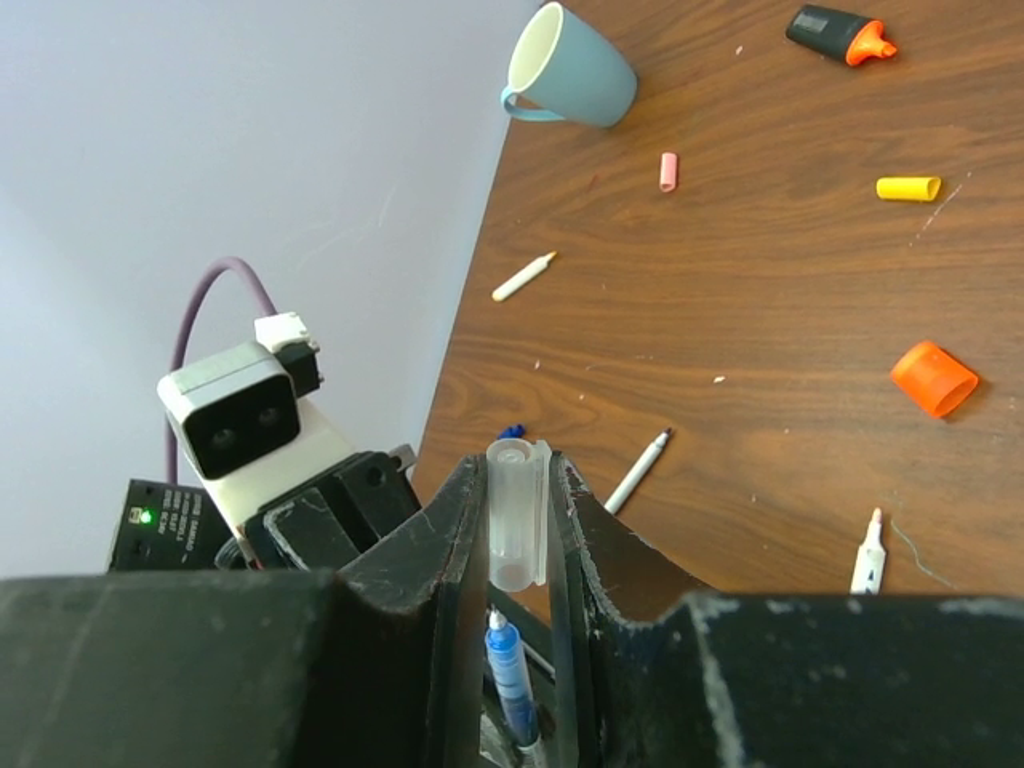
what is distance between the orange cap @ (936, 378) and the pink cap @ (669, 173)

About 291 mm.

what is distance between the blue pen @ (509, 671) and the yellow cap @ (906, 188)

About 337 mm.

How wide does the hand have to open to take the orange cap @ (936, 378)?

About 35 mm.

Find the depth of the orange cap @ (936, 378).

About 305 mm.

